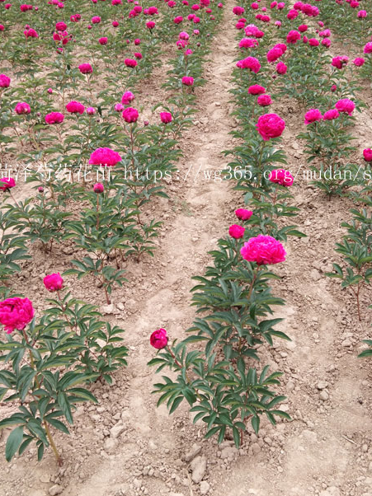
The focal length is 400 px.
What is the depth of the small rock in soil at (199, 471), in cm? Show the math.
Edge pixels: (198, 456), (198, 483)
True span ≈ 17.3 cm
Apparent span = 483 − 456 = 27 px
Distance = focal length × true span ÷ apparent span = 400 × 17.3 ÷ 27 = 256.3 cm
